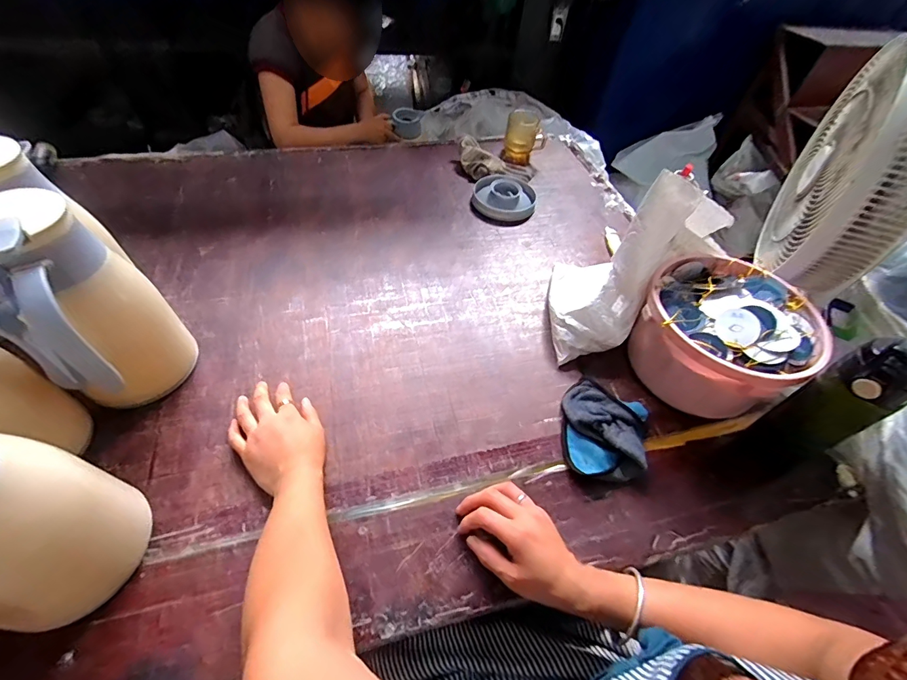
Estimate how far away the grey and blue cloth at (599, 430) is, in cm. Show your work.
Opposite edges: (596, 382), (597, 479)
Real span ~ 13.1 cm
Span in the image = sqrt((597 - 596)**2 + (479 - 382)**2) = 97 px
Focal length ~ 410 px
Distance = focal length * real span / span in the image = 410 * 13.1 / 97 = 55.4 cm
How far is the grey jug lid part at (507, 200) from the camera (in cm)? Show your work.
Opposite edges: (470, 200), (536, 200)
Real span ~ 14.2 cm
Span in the image = 536 - 470 = 66 px
Distance = focal length * real span / span in the image = 410 * 14.2 / 66 = 88.2 cm
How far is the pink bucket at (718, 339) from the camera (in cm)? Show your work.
Opposite edges: (628, 339), (833, 337)
Real span ~ 29.9 cm
Span in the image = sqrt((833 - 628)**2 + (339 - 337)**2) = 205 px
Distance = focal length * real span / span in the image = 410 * 29.9 / 205 = 59.8 cm
